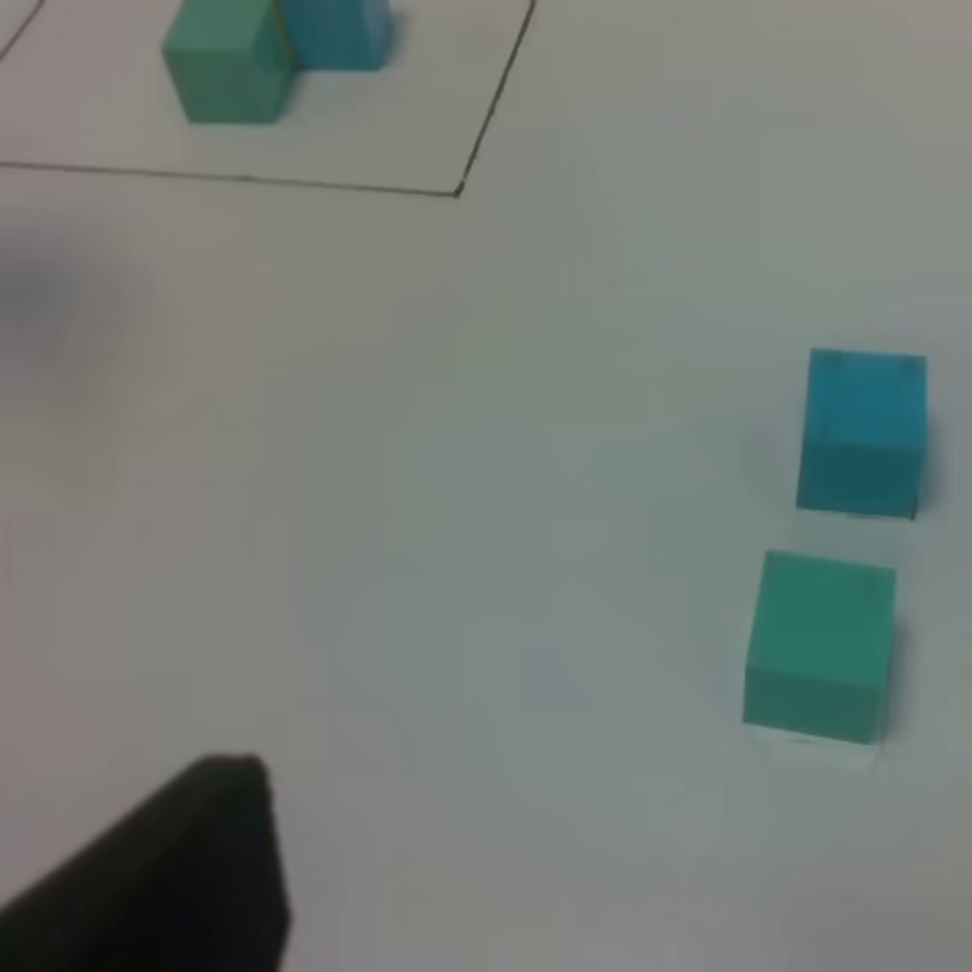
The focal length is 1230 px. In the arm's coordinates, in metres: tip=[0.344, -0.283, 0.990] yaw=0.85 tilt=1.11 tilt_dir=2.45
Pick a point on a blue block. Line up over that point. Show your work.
Blue block: pixel (865, 399)
Going straight down, the gripper lands: below the picture
Gap right in the picture: about 0.068 m
Gap up in the picture: about 0.234 m
Picture right, in the arm's axes = (cos(yaw), sin(yaw)) = (cos(0.85), sin(0.85)) = (0.660, 0.751)
Picture up, in the arm's axes = (-sin(yaw), cos(yaw)) = (-0.751, 0.660)
Move = gap right * picture right + gap up * picture up = 0.068 * (0.660, 0.751) + 0.234 * (-0.751, 0.660) = (-0.131, 0.206) m
Target = tip + move = (0.344, -0.283) + (-0.131, 0.206) = (0.213, -0.077) m
Length of the move = sqrt((-0.131)^2 + 0.206^2) = 0.244 m
Lined up before moving (within 0.02 m)? 0.244 >= 0.02, so no
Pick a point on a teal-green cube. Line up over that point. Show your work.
Teal-green cube: pixel (825, 612)
Going straight down, the gripper lands: below the picture
Gap right in the picture: about 0.046 m
Gap up in the picture: about 0.154 m
Picture right, in the arm's axes = (cos(yaw), sin(yaw)) = (cos(0.85), sin(0.85)) = (0.660, 0.751)
Picture up, in the arm's axes = (-sin(yaw), cos(yaw)) = (-0.751, 0.660)
Move = gap right * picture right + gap up * picture up = 0.046 * (0.660, 0.751) + 0.154 * (-0.751, 0.660) = (-0.085, 0.136) m
Target = tip + move = (0.344, -0.283) + (-0.085, 0.136) = (0.259, -0.147) m
Length of the move = sqrt((-0.085)^2 + 0.136^2) = 0.160 m
Lined up before moving (within 0.02 m)? 0.160 >= 0.02, so no
